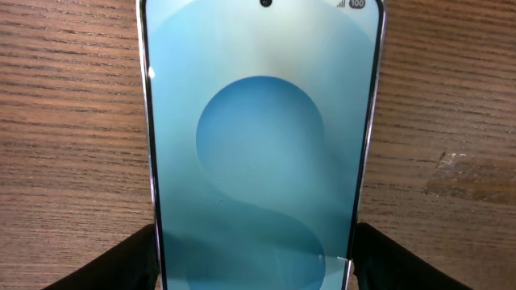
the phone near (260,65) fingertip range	0.060 meters
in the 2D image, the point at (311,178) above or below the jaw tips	above
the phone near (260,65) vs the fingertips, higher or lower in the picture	higher
